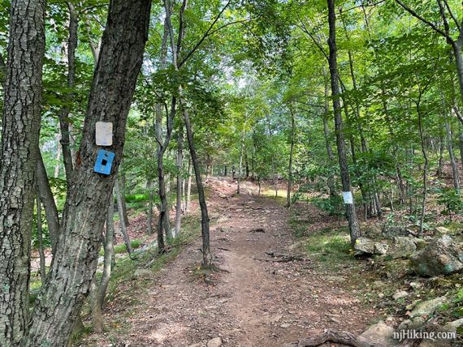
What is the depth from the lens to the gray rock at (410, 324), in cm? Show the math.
Edge pixels: (400, 323), (425, 322)
Actual span parallel to the image plane ≈ 28.5 cm
Span in pixels = √((425 - 400)² + (323 - 322)²) = 25 px
Focal length ≈ 270 px
Distance = focal length · actual span / span in pixels = 270 · 28.5 / 25 = 307.8 cm
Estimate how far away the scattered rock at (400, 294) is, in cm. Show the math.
Edge pixels: (392, 297), (407, 292)
Actual span parallel to the image plane ≈ 25.5 cm
Span in pixels = √((407 - 392)² + (297 - 292)²) = 16 px
Distance = focal length · actual span / span in pixels = 270 · 25.5 / 16 = 430.3 cm
